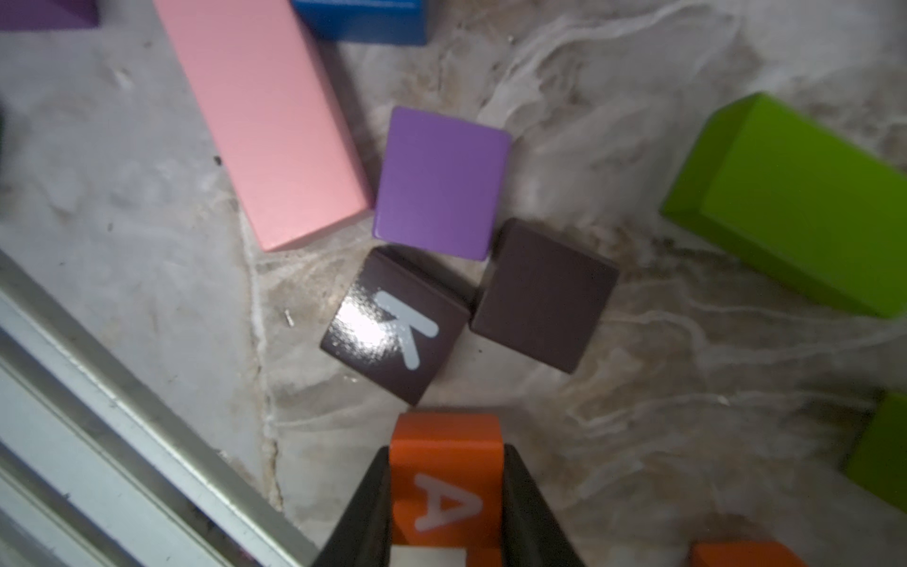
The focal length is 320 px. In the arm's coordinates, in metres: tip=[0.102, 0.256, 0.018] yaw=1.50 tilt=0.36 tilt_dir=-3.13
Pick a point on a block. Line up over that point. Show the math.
Block: at (446, 501)
Going straight down, the gripper lands at: (449, 463)
Gap right in the image ≈ 0.000 m
Gap up in the image ≈ -0.001 m
Image right, in the arm's axes = (cos(yaw), sin(yaw)) = (cos(1.50), sin(1.50)) = (0.071, 0.997)
Image up, in the arm's axes = (-sin(yaw), cos(yaw)) = (-0.997, 0.071)
Move = gap right × image right + gap up × image up = 0.000 × (0.071, 0.997) + (-0.001) × (-0.997, 0.071) = (0.001, 0.000) m
Goal = tip + move = (0.102, 0.256) + (0.001, 0.000) = (0.103, 0.256) m
Distance to move = √(0.001² + 0.000²) = 0.001 m
Already lined up (within 0.02 m)? 0.001 < 0.02, so yes
